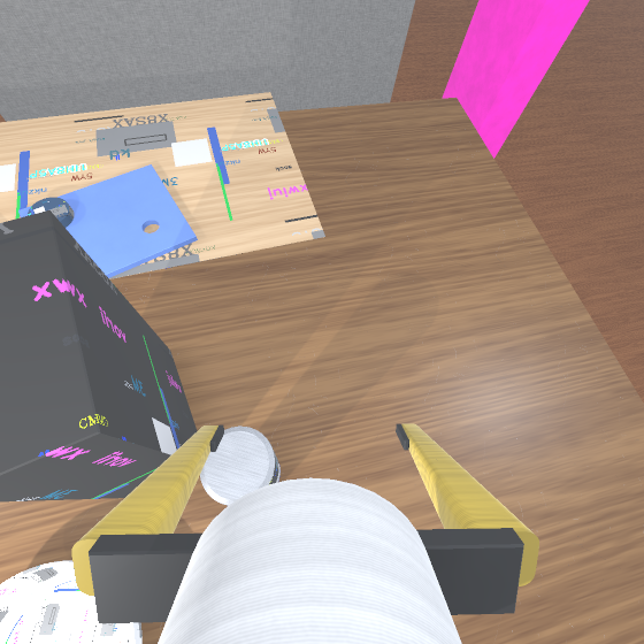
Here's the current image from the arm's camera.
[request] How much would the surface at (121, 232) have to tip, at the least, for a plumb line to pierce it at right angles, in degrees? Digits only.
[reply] 0
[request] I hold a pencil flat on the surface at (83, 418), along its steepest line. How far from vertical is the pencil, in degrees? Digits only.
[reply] 90
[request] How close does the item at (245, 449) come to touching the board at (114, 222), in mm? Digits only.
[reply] 278
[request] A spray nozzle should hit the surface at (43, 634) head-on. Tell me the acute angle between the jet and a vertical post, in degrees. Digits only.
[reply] 0
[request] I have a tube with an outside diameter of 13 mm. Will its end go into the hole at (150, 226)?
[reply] Yes
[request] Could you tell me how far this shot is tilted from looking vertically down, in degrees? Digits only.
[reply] 26
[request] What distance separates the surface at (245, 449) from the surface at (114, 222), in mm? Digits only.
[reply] 396
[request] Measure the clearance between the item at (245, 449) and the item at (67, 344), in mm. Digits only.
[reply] 21
